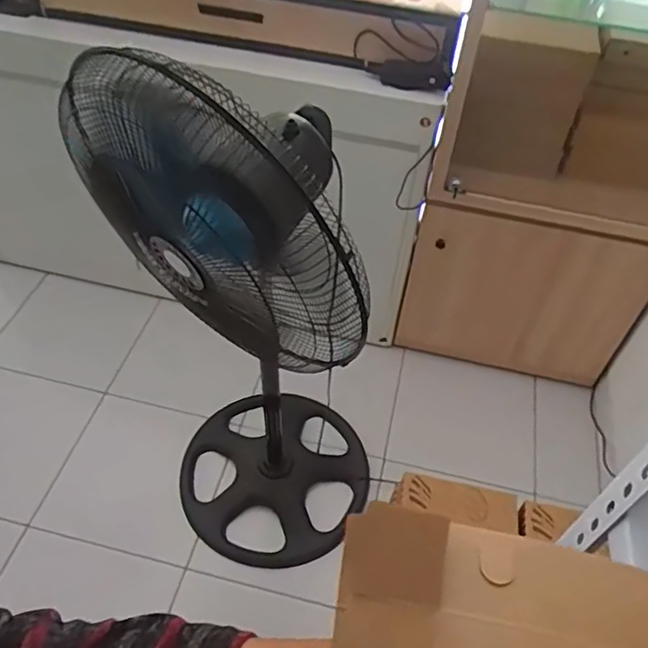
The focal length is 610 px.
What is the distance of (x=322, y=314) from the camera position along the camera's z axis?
39.82 inches

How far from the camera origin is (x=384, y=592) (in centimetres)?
33.6

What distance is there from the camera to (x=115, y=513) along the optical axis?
151.7cm

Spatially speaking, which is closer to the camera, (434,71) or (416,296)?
(434,71)

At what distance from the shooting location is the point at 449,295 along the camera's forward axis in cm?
166.8

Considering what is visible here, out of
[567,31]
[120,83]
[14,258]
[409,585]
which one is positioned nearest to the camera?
[409,585]

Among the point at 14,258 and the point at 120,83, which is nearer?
the point at 120,83

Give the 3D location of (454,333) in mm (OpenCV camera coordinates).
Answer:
(377, 28, 1764)

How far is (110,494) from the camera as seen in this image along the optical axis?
154.9cm

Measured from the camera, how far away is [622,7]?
4.508 feet

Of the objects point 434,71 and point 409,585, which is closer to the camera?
point 409,585

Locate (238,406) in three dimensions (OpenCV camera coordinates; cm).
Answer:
(-23.9, 23.0, 169.6)

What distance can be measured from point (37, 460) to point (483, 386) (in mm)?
1260

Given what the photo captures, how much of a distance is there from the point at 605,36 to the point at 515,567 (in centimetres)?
125.7

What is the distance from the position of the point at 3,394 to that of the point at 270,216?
128.1 cm

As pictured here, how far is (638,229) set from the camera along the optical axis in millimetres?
1400

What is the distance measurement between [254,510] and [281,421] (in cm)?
25.6

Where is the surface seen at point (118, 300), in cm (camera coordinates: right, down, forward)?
(-66.6, -7.5, 197.2)

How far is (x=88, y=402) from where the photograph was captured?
172.9cm

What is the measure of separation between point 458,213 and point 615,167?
0.392 metres

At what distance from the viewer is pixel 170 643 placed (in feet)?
1.130

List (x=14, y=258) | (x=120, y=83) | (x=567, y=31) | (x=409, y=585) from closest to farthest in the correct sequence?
(x=409, y=585) < (x=120, y=83) < (x=567, y=31) < (x=14, y=258)

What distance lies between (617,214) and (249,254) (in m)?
0.963
